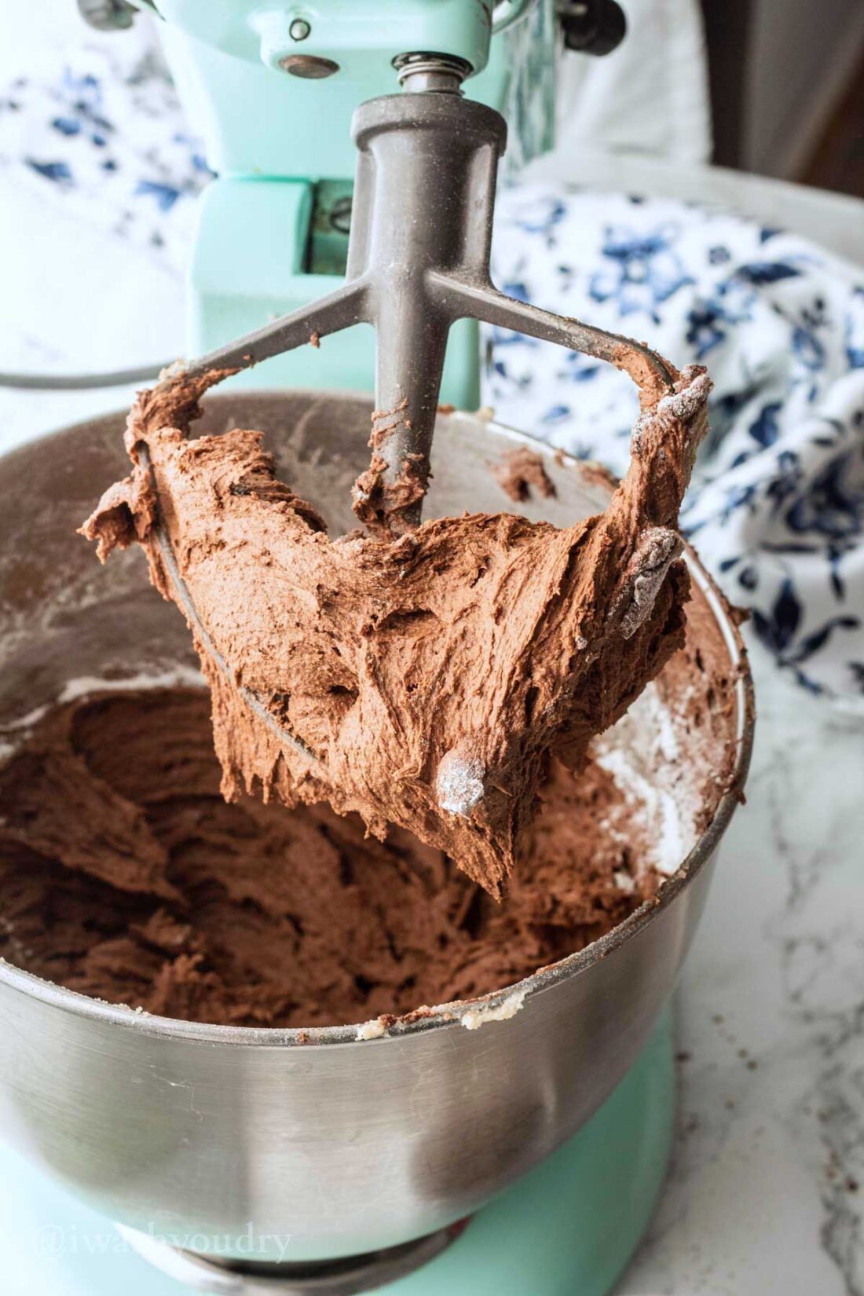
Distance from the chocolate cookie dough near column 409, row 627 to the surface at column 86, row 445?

about 18.3 centimetres

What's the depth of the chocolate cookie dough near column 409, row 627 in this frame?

about 42.2 centimetres

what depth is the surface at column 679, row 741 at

about 55.2 centimetres

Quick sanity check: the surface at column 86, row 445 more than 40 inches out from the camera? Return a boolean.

false

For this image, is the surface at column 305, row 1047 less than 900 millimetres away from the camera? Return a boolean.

true

